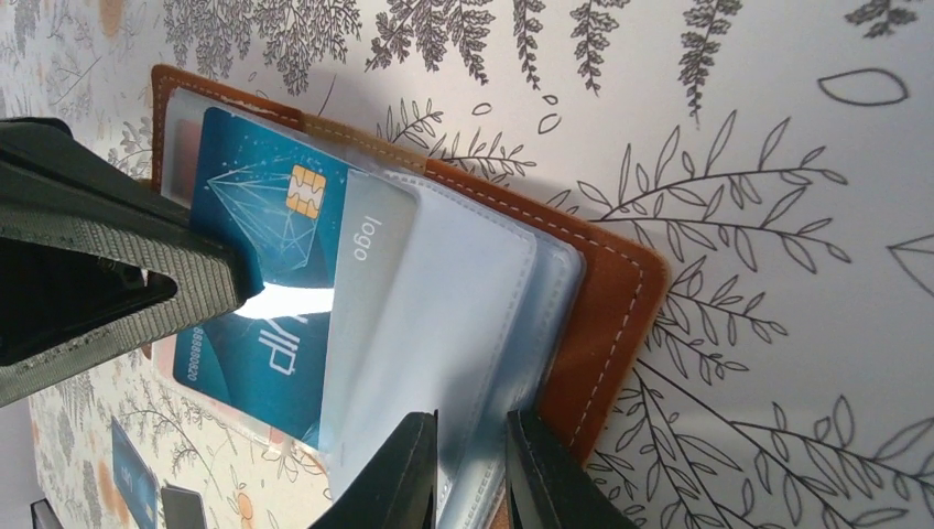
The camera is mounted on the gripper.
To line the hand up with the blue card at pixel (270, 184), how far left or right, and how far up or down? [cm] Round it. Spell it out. Five centimetres to the left / four centimetres up.
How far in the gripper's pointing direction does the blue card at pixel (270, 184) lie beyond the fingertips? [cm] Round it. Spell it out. Three centimetres.
